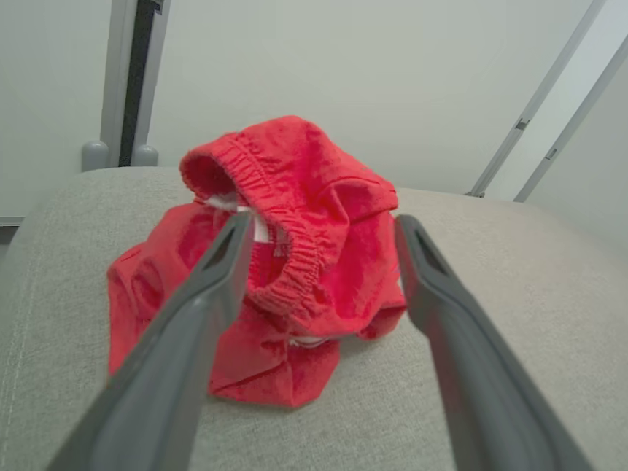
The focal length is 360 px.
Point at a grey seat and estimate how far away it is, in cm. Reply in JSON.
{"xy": [591, 354], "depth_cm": 35.2}
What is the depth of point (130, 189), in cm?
35.5
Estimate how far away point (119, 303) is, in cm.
23.2
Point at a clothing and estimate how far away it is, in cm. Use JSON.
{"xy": [330, 187], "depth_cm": 17.6}
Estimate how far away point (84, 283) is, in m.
0.248
